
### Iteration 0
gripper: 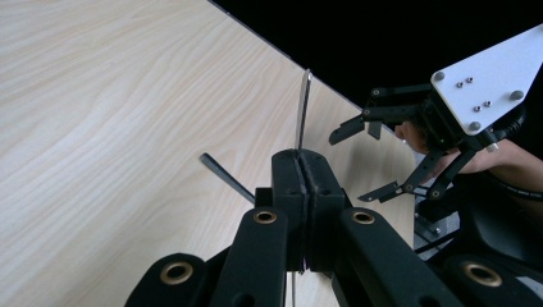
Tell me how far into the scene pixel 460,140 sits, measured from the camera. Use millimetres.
244 mm

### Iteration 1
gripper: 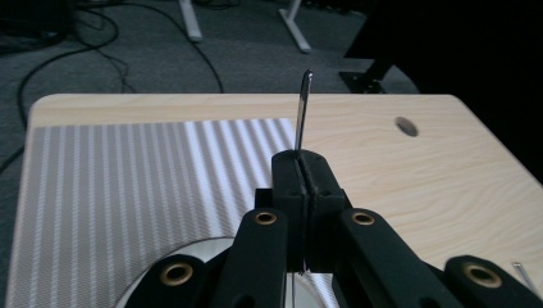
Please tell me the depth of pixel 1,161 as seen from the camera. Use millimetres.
871 mm
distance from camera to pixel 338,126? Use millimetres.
448 mm
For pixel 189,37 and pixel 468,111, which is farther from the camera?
pixel 189,37
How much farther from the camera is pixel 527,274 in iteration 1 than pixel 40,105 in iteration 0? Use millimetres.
164 mm

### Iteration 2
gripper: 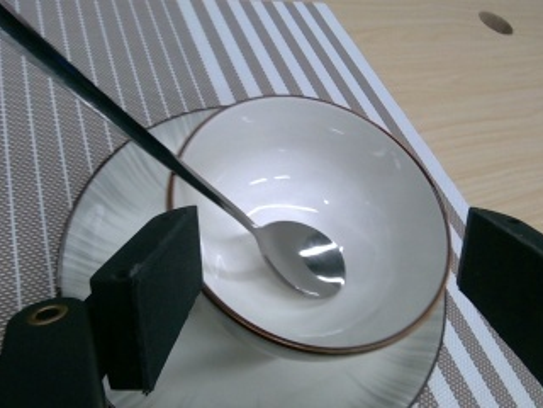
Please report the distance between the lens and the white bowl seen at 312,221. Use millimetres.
195 mm
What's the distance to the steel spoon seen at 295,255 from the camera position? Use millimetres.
184 mm
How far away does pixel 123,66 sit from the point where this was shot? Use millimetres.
265 mm
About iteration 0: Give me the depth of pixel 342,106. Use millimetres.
423 mm
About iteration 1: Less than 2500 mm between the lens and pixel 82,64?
yes
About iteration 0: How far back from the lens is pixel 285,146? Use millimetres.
325 mm
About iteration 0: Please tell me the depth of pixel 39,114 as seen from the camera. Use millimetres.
221 mm
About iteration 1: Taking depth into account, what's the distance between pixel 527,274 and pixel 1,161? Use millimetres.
1313 mm
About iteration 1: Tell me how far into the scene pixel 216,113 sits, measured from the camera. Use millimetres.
380 mm
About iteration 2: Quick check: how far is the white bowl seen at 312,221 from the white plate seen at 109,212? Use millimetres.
99 mm
